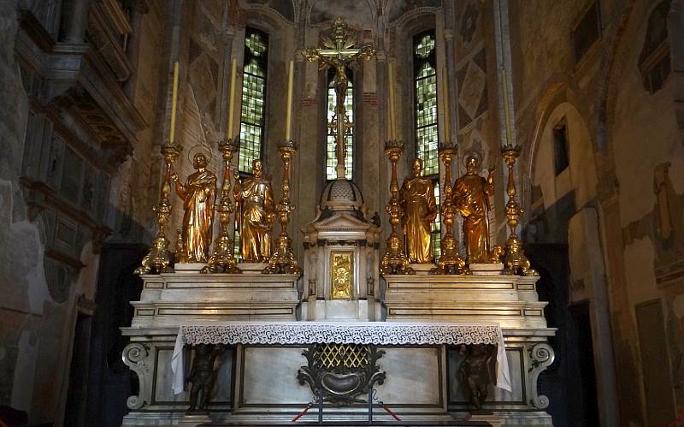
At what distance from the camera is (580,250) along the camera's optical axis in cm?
923

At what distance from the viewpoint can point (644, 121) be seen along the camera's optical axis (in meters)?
7.45

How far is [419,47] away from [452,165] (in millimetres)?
4095

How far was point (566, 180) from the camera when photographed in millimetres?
10055

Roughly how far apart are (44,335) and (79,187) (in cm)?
219

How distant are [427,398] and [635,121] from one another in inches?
171

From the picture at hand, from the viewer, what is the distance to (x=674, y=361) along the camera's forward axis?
22.1 ft

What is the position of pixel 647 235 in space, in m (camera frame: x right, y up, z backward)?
(3.59, -0.26, -7.30)

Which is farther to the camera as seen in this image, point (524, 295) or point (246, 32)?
point (246, 32)

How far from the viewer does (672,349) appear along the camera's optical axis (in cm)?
675

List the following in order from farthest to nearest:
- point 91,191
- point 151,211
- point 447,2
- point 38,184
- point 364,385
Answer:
point 447,2
point 151,211
point 91,191
point 38,184
point 364,385

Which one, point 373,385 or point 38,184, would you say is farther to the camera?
point 38,184

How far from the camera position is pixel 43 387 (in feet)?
26.2

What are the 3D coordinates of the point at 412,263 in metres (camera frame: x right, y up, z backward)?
(0.80, -0.56, -7.03)

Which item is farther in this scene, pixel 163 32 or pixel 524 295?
pixel 163 32

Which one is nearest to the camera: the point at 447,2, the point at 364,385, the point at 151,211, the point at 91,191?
the point at 364,385

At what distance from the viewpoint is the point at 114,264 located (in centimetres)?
993

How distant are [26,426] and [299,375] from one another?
327 centimetres

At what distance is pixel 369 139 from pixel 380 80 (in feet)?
5.43

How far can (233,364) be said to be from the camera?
20.8 ft

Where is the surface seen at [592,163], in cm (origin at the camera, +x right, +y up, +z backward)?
(363, 73, -902)

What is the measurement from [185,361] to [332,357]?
1.47 metres

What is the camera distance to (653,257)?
7.15 m
